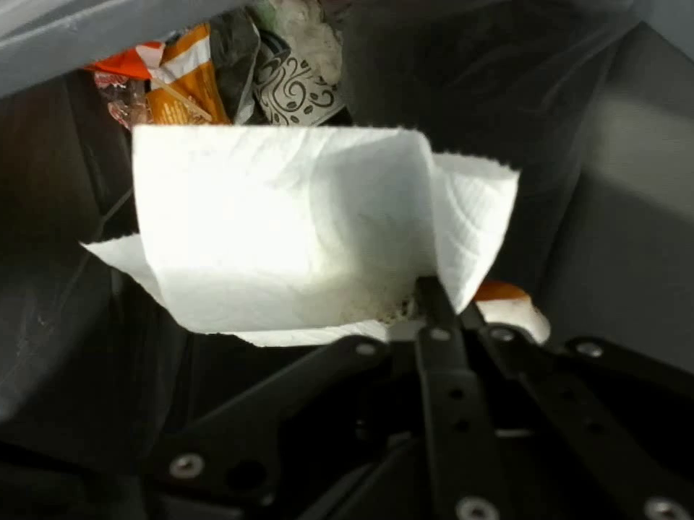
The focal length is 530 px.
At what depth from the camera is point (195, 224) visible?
167mm

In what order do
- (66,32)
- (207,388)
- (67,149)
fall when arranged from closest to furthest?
(66,32), (67,149), (207,388)

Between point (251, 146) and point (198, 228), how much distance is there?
32mm

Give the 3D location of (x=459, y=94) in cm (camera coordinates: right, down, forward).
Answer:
(6.2, -9.1, 29.2)

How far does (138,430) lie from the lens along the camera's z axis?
0.433m

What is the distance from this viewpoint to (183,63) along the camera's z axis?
392 millimetres

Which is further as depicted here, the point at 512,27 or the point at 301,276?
the point at 512,27

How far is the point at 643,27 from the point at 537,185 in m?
0.103

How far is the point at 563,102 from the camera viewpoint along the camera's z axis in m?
0.270

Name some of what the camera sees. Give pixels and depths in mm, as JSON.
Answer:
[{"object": "patterned cup", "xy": [299, 91], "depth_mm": 440}, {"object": "napkin", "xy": [280, 223], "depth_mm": 165}]

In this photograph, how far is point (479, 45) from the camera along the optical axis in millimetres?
274

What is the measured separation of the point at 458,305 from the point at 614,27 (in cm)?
16.9

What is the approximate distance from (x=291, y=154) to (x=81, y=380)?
0.956 feet

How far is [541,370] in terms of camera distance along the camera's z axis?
0.351 ft

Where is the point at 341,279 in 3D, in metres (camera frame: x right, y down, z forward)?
(-0.002, 0.006, 0.171)

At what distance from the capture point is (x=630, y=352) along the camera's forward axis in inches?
4.73

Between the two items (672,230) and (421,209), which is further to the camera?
(672,230)

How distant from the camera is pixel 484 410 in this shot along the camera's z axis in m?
0.093
